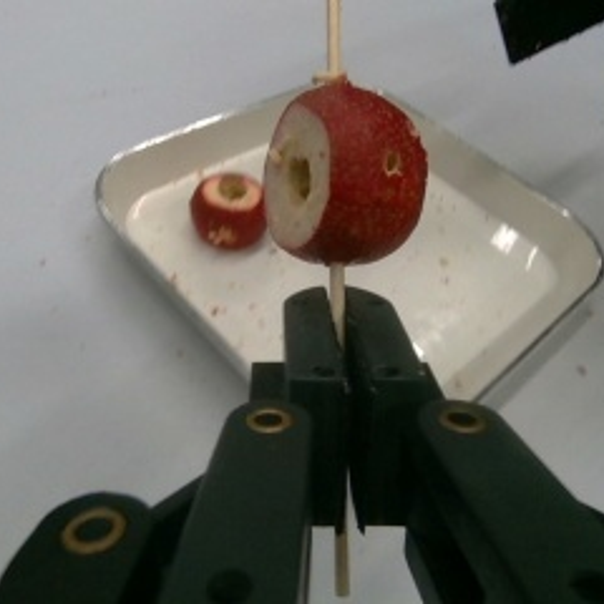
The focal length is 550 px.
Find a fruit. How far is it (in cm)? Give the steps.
Location: (346, 159)
Opposite edges: (346, 81), (346, 262)
Size in pixels = 262 - 81 = 181 px
Physical size ≈ 2.7 cm
Depth = focal length × physical size / size in pixels = 550 × 2.7 / 181 = 8.2 cm
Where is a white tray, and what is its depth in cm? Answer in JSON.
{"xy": [489, 275], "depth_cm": 21.2}
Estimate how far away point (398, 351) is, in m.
0.077
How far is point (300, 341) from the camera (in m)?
0.080
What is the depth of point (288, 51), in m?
0.310
